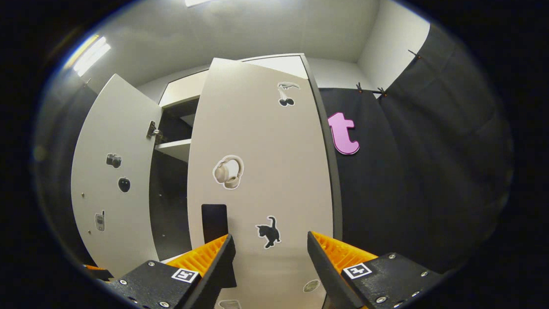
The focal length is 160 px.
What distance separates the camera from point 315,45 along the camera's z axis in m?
1.423

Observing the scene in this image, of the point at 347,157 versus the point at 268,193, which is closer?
the point at 268,193

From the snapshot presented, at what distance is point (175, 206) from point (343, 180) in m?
0.769

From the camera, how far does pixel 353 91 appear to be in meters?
0.904

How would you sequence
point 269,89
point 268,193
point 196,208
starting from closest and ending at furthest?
1. point 196,208
2. point 268,193
3. point 269,89

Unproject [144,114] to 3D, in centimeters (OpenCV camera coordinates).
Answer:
(-38.8, -14.2, 33.8)

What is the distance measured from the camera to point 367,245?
57.1cm

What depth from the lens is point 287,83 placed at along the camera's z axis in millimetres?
345

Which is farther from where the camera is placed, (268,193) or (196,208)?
(268,193)

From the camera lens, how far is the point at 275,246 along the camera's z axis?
22.2cm

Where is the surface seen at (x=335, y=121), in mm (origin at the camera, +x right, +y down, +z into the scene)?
(351, -216, 841)

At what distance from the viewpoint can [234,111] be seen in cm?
27.7

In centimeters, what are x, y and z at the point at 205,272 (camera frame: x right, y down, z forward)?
(-4.7, 9.2, 7.2)

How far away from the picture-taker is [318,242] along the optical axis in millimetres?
117

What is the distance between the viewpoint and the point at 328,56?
1588 mm

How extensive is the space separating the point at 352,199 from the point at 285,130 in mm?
621

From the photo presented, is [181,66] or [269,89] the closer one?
[269,89]

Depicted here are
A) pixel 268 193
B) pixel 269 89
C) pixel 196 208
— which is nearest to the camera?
pixel 196 208

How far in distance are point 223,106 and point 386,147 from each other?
0.864 metres

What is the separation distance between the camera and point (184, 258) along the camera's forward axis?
0.261 feet

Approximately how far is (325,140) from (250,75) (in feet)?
0.770

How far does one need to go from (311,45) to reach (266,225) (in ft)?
6.823
